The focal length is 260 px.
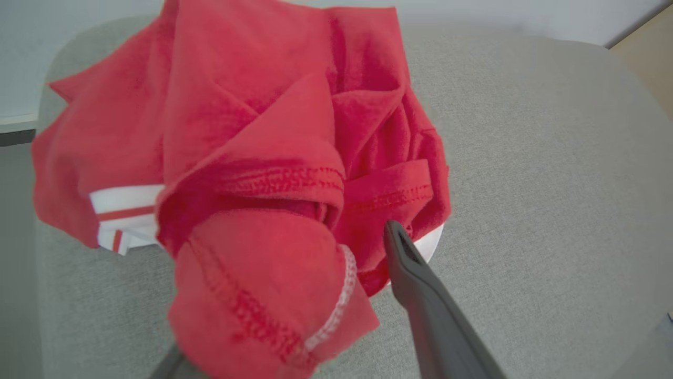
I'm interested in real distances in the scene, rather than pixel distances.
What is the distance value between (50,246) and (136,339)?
0.299 feet

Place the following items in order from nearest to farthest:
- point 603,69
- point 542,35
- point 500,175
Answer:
point 500,175 < point 603,69 < point 542,35

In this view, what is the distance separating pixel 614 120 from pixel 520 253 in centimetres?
28.4

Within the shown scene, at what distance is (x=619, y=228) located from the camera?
0.827ft

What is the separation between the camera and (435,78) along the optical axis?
26.1 cm

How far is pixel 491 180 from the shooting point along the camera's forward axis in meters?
0.23

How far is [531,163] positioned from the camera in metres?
0.25

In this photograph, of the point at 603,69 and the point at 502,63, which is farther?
the point at 603,69

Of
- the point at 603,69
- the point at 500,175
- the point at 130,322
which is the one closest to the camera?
the point at 130,322

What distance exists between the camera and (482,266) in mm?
199

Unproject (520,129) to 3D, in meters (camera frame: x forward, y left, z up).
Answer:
(0.264, -0.194, 0.085)

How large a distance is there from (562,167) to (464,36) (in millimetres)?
194

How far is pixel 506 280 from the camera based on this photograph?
0.655 ft

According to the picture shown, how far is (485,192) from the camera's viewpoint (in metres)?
0.22

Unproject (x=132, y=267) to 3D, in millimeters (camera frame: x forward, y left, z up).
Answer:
(172, 138, -39)

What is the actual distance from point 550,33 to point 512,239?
1.705 ft

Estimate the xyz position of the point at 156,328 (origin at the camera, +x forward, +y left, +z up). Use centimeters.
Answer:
(16.1, 11.4, -7.6)

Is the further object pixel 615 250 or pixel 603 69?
pixel 603 69

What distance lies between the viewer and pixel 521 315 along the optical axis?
0.19m

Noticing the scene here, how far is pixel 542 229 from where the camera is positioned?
0.23 metres

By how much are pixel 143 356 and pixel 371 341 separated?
146mm

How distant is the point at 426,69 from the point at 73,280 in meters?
0.35

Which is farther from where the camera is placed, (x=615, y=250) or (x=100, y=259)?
(x=615, y=250)
